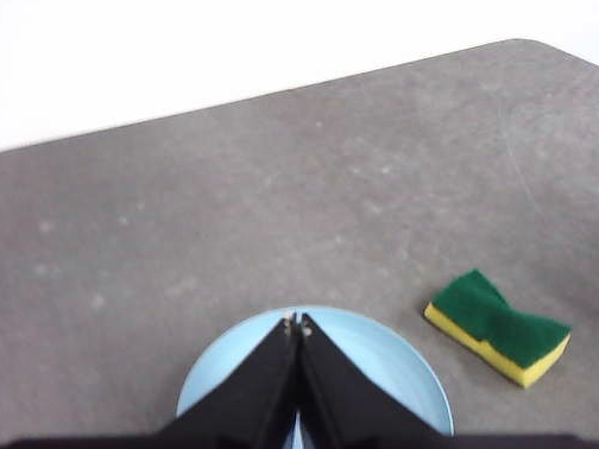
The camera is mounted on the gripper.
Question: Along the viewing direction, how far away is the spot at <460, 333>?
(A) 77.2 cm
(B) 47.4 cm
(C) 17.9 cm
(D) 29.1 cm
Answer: B

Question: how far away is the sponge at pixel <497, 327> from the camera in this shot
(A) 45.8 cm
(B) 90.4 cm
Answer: A

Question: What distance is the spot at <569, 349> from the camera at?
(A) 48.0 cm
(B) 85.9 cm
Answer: A

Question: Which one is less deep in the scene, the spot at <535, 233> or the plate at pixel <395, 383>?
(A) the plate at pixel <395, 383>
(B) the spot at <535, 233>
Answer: A

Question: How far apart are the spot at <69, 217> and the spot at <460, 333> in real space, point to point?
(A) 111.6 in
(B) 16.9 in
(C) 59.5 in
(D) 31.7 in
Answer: B

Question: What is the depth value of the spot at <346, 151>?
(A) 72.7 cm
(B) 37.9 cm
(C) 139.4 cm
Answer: A

